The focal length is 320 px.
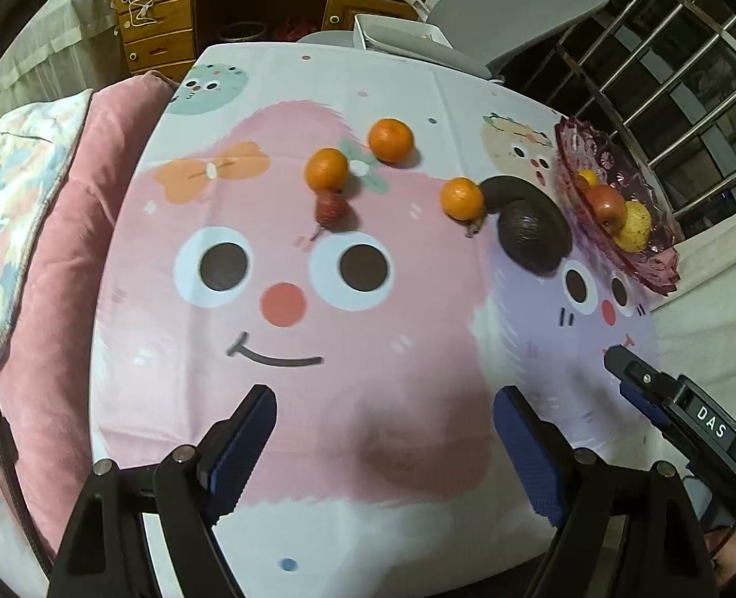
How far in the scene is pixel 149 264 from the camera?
0.213m

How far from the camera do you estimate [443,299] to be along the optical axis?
0.259 m

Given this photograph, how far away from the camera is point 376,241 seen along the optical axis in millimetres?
263

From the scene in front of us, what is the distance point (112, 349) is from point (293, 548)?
203mm

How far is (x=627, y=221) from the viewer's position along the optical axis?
0.300m

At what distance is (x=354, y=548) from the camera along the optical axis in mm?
181

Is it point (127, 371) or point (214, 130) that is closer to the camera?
point (127, 371)

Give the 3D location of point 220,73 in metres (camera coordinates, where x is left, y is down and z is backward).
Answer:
(0.192, -0.288, -0.296)

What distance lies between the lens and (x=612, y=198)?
28.6cm

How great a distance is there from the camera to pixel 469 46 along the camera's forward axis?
53.3 centimetres

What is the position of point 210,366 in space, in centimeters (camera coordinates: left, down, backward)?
(11.3, 4.7, -20.3)

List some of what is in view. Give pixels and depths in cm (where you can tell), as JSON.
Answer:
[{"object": "small red fruit", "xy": [331, 207], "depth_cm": 23.5}, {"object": "cartoon-face cloth", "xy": [280, 306], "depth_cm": 22.8}, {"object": "small orange", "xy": [586, 179], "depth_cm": 33.8}, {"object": "grey chair", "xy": [517, 3]}, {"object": "metal railing", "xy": [699, 57]}, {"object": "pink cushion", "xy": [73, 224]}]

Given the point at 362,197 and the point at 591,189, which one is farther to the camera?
the point at 591,189

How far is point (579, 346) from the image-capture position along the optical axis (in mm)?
279

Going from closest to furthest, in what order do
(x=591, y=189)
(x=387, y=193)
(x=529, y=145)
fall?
(x=387, y=193)
(x=591, y=189)
(x=529, y=145)

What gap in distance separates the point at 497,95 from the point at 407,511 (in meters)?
0.557

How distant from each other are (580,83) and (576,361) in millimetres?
713

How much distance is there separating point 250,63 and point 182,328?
347mm
